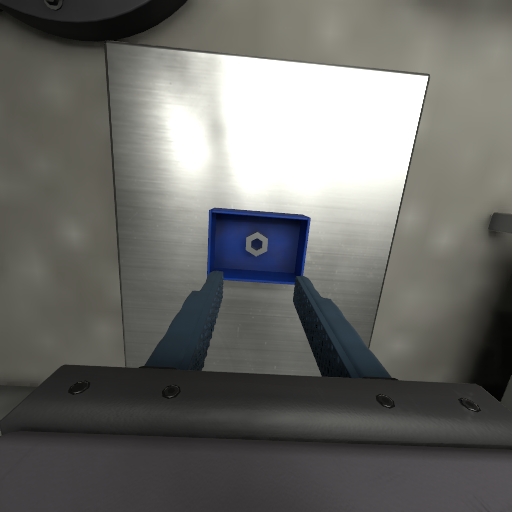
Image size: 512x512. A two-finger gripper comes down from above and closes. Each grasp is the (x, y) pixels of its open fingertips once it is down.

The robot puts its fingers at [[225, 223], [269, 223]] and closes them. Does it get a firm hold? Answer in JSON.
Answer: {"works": false, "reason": "slips"}

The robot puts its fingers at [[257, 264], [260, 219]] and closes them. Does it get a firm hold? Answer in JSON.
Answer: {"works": false, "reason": "blocked"}

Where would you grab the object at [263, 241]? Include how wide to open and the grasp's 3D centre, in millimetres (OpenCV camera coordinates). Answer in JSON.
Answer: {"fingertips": [[239, 244], [273, 240]], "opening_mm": 55, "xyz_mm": [1, -22, 385]}

